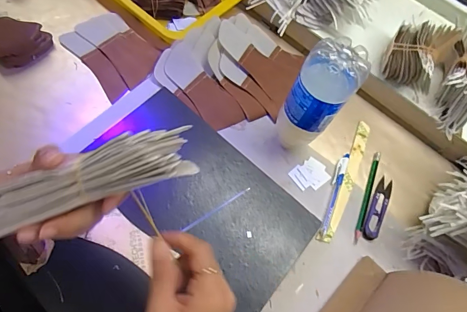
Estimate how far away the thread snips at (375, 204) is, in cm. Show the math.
Opposite edges: (384, 178), (365, 239)
Real size across the line of sight ≈ 9.0 cm
Size in pixels = √((384 - 365)² + (239 - 178)²) = 64 px
Focal length ≈ 360 px
Distance = focal length · real size / size in pixels = 360 · 9.0 / 64 = 50.6 cm
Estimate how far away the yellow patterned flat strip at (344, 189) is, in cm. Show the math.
Opposite edges: (362, 122), (323, 241)
Real size across the line of sight ≈ 18.3 cm
Size in pixels = √((362 - 323)² + (241 - 122)²) = 125 px
Distance = focal length · real size / size in pixels = 360 · 18.3 / 125 = 52.7 cm
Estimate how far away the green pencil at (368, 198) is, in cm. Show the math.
Opposite edges: (378, 152), (355, 243)
Real size across the line of sight ≈ 13.3 cm
Size in pixels = √((378 - 355)² + (243 - 152)²) = 94 px
Distance = focal length · real size / size in pixels = 360 · 13.3 / 94 = 50.9 cm
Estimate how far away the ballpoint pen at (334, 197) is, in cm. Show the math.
Opposite edges: (346, 153), (320, 239)
Real size across the line of sight ≈ 12.7 cm
Size in pixels = √((346 - 320)² + (239 - 153)²) = 90 px
Distance = focal length · real size / size in pixels = 360 · 12.7 / 90 = 50.8 cm
